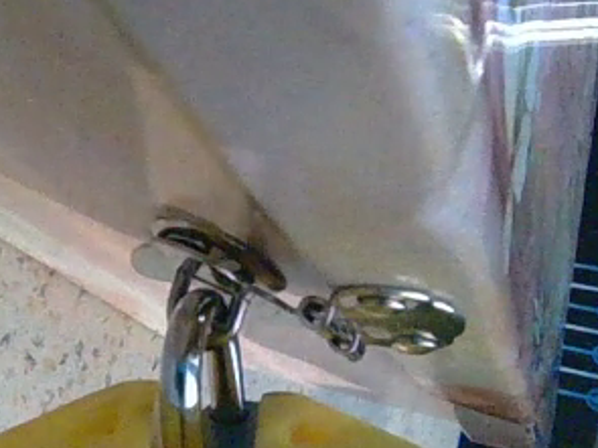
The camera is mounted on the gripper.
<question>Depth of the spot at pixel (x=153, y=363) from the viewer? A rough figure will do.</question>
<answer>19 centimeters</answer>
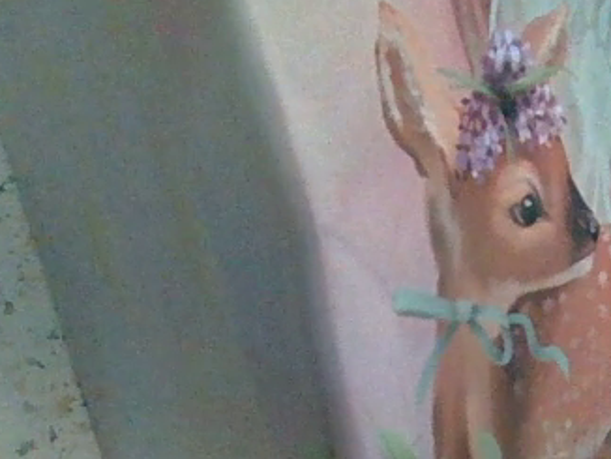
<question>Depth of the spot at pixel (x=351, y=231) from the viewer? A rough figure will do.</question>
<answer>6 centimeters</answer>
